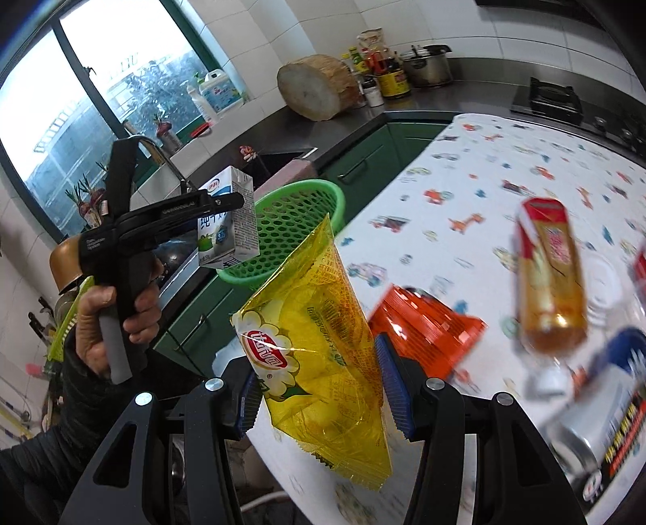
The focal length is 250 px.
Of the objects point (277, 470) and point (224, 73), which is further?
point (224, 73)

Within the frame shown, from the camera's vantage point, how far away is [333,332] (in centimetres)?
9.8

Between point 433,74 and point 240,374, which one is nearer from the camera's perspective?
point 240,374

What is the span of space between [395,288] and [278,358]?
0.151m

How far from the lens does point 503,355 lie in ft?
0.547

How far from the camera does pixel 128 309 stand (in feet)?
0.559

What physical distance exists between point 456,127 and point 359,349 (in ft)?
1.892

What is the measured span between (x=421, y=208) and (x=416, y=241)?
0.218 ft

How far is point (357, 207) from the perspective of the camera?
0.812 metres

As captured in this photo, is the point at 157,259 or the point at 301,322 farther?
the point at 157,259

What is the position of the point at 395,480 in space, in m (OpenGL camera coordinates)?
(0.059, -0.166, -0.143)

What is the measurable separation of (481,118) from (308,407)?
671 millimetres

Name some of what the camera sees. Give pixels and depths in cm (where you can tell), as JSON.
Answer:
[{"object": "basket", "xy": [295, 226], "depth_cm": 58.2}, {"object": "patterned tablecloth", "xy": [485, 170], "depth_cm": 31.4}, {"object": "black box", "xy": [622, 444]}, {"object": "orange wrapper", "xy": [424, 327], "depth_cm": 18.6}, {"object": "yellow crisp bag", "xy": [319, 335], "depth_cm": 9.5}, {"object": "carton", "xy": [230, 226], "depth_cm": 24.1}]

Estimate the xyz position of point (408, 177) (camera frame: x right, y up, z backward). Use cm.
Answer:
(14.6, 16.5, -38.1)

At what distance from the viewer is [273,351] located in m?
0.088

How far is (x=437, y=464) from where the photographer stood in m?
0.042

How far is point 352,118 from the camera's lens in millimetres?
778

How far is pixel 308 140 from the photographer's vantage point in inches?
31.11
